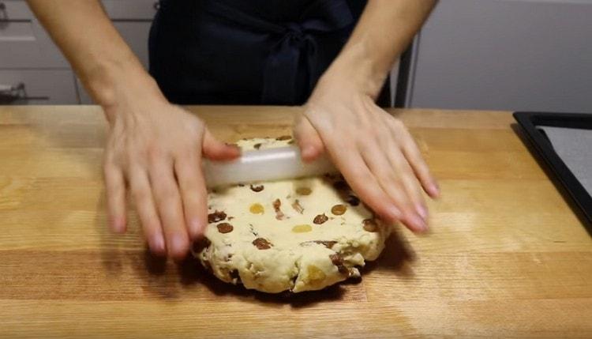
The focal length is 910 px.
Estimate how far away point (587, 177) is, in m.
1.02
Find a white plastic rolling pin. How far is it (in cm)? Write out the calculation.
Pixel: (264, 167)
Edges: (204, 171), (330, 162)
Apparent size = sqrt((330 - 204)^2 + (171 - 162)^2) = 126 px
Physical size ≈ 12.5 cm
Depth = focal length * physical size / apparent size = 910 * 12.5 / 126 = 90.3 cm
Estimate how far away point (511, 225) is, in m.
0.93
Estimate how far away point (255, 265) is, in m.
0.80
